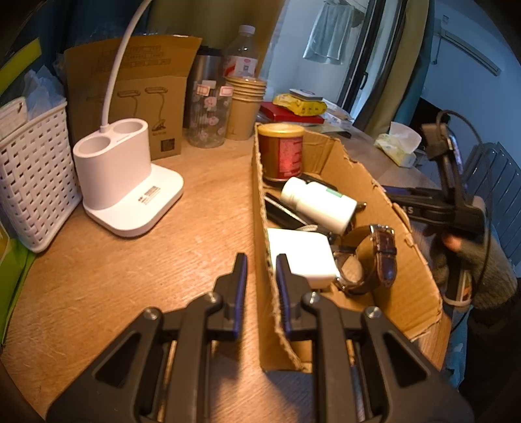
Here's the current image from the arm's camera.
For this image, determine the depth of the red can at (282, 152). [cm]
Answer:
21.6 cm.
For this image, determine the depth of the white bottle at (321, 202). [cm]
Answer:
19.1 cm.
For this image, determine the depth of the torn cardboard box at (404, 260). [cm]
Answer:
13.2 cm.
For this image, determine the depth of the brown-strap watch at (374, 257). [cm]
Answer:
12.2 cm.
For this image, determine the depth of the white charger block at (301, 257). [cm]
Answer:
14.2 cm.
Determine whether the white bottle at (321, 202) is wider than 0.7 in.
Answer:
Yes.
